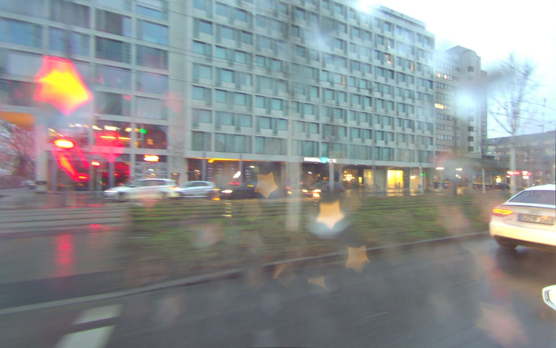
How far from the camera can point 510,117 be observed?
11.1m

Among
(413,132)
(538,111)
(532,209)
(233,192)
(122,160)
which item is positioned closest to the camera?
(532,209)

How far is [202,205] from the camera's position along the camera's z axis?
1338 centimetres

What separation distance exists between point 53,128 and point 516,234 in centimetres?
1697

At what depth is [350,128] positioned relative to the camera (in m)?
49.0

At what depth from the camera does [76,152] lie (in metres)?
13.8

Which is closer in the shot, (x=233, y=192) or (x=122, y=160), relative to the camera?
(x=233, y=192)

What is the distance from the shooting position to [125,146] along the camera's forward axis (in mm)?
34533

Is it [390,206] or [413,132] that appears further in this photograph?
[413,132]

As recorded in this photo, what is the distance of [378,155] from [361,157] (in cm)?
456

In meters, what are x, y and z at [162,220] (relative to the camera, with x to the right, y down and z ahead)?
(-3.34, 1.20, 8.08)

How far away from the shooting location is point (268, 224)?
8312 mm

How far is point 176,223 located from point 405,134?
184 feet

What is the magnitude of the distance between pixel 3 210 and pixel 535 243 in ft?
52.1

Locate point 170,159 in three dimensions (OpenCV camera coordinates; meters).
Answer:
(-14.17, -2.03, 36.87)

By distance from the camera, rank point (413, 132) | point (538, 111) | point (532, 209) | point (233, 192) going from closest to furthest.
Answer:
point (532, 209)
point (538, 111)
point (233, 192)
point (413, 132)

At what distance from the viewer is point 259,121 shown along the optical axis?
134ft

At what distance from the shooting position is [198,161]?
3879cm

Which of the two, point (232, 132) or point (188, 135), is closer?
point (188, 135)

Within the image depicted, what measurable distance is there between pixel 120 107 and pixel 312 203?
30307 mm

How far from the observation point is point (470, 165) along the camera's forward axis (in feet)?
219

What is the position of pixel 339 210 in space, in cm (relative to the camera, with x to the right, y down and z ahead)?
(235, 132, 1124)

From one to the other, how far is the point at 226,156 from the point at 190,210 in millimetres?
28440
